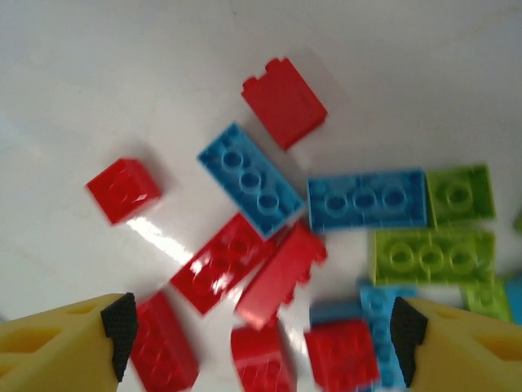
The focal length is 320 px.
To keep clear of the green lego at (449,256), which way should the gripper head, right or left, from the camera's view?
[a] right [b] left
[b] left
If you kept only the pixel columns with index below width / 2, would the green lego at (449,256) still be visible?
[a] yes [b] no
[b] no
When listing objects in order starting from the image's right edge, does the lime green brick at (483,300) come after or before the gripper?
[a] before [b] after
[a] before
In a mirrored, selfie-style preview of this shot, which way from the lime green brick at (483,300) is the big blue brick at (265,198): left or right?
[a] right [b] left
[a] right
